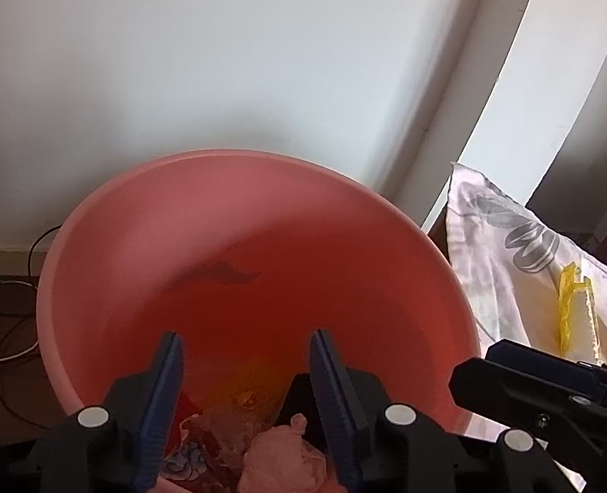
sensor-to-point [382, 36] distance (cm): 57
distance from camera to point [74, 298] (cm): 18
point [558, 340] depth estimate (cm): 28
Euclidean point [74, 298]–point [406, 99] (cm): 64
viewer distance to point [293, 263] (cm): 32
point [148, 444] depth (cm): 8
